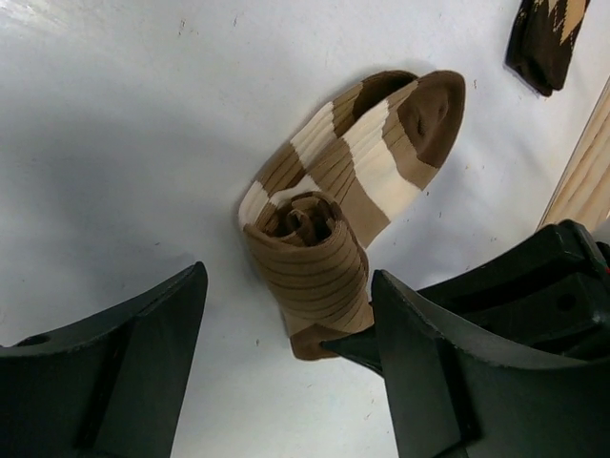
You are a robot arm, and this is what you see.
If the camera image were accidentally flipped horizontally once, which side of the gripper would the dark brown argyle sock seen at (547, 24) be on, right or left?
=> left
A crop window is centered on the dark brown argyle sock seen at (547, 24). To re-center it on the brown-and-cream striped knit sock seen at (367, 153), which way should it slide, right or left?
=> left
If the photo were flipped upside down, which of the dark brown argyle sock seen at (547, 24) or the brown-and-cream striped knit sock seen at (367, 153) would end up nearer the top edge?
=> the brown-and-cream striped knit sock
